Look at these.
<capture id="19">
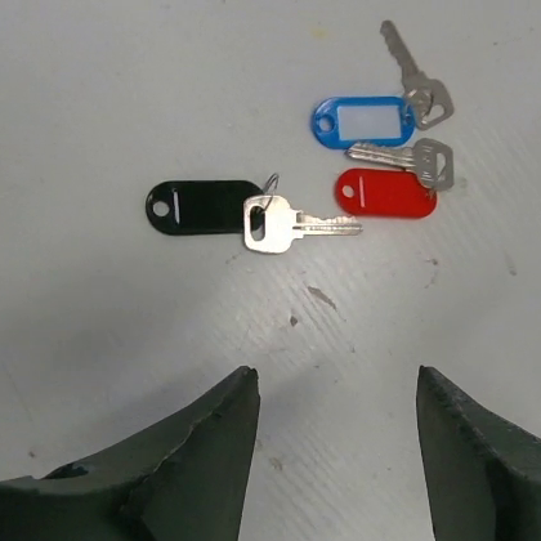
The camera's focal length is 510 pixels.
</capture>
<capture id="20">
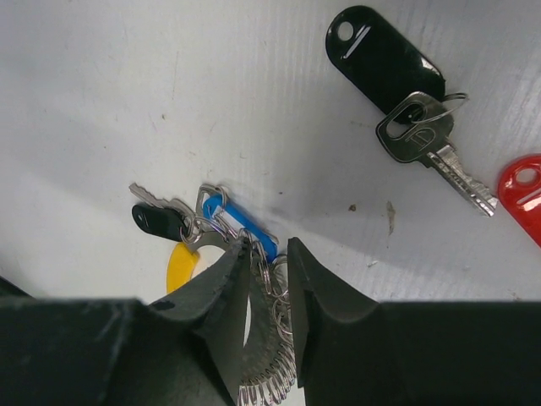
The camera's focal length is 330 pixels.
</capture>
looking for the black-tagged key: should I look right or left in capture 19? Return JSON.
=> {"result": "left"}
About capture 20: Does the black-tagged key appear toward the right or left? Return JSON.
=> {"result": "right"}
